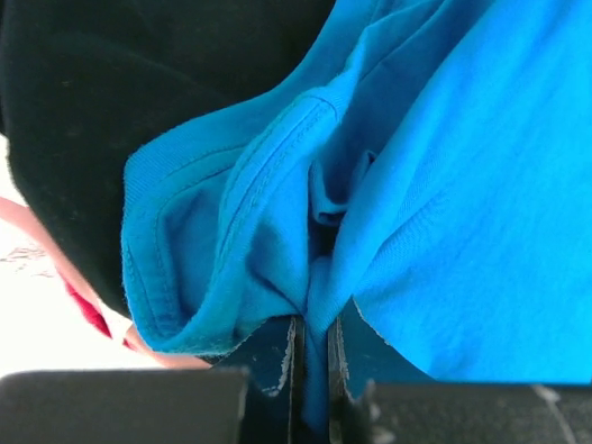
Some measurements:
Kindly provide the distance between the surface at 237,114 and the surface at 75,429.
1) 21 cm 2) 12 cm 3) 37 cm
2
What's the camera depth reading for the surface at 483,183?
1) 16 cm 2) 74 cm 3) 160 cm 4) 34 cm
1
Could you estimate how far the surface at 444,305 is from the camera?
1) 15 cm 2) 4 cm 3) 8 cm 4) 2 cm
1
